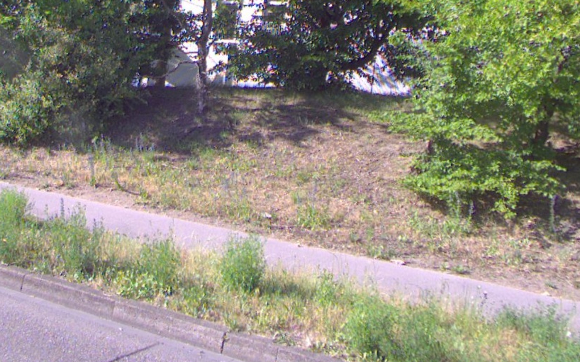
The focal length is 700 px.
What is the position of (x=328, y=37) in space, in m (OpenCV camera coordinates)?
(0.80, -3.00, 15.48)

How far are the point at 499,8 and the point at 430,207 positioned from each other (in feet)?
9.66

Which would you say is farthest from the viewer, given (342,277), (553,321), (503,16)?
(503,16)

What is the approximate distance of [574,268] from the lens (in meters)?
9.25

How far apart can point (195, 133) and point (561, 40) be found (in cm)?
671

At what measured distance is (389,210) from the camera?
10.7 meters

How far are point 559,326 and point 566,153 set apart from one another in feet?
21.3

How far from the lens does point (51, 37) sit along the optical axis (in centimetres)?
1359

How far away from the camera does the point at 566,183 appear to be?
11247 mm

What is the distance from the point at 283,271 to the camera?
6857 mm

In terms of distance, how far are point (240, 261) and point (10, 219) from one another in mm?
2357

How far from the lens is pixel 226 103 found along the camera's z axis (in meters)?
15.0

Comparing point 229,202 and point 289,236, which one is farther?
point 229,202

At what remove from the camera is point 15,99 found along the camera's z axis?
497 inches

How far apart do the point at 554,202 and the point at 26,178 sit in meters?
8.03

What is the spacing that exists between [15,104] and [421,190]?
24.8ft

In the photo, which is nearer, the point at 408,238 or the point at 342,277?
the point at 342,277

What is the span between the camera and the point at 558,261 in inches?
371

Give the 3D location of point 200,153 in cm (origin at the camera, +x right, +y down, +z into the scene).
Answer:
(-165, -48, 1271)

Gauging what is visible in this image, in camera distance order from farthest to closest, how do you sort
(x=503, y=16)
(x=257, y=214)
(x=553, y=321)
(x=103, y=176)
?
(x=103, y=176)
(x=257, y=214)
(x=503, y=16)
(x=553, y=321)

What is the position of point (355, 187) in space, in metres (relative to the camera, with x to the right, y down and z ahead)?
(0.99, 0.09, 11.47)

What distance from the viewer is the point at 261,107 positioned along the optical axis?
14.8m

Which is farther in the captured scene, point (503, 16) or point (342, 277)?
point (503, 16)
